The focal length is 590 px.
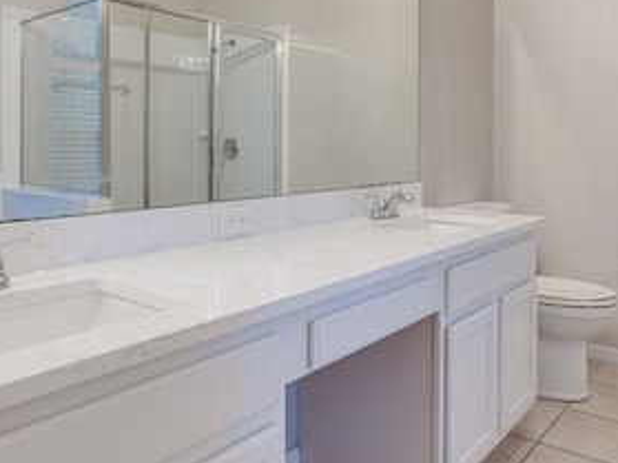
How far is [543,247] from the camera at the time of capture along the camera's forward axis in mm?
2943

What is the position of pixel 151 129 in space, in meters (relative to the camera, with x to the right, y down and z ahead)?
(-0.39, -0.26, 1.47)

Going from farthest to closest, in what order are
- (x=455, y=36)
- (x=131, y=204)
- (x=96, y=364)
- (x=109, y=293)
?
(x=455, y=36) > (x=131, y=204) > (x=109, y=293) > (x=96, y=364)

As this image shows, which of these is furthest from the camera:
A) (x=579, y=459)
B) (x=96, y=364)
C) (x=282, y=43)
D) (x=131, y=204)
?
(x=579, y=459)

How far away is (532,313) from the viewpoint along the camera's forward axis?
207 centimetres

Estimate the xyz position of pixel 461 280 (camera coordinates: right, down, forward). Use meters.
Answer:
(0.43, 0.12, 1.64)

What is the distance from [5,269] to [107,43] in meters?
0.54

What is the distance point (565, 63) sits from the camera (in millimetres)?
2735

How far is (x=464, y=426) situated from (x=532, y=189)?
62.8 inches

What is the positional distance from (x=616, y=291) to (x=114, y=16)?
8.19 ft

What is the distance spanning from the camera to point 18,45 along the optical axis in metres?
1.19

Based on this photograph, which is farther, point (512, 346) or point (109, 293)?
point (512, 346)

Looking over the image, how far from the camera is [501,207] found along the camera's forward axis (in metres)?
2.76

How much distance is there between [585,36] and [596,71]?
0.19 metres

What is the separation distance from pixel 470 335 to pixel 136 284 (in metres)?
0.97

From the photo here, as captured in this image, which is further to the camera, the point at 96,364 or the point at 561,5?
the point at 561,5

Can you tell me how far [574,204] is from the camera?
2806 mm

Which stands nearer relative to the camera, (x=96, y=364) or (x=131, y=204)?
(x=96, y=364)

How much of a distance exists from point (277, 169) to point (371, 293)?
0.64m

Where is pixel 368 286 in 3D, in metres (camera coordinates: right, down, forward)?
(0.13, 0.11, 1.31)

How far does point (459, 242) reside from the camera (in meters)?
1.58

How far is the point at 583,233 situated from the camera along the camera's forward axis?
2.80 metres

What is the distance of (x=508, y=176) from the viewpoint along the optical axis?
3004 mm
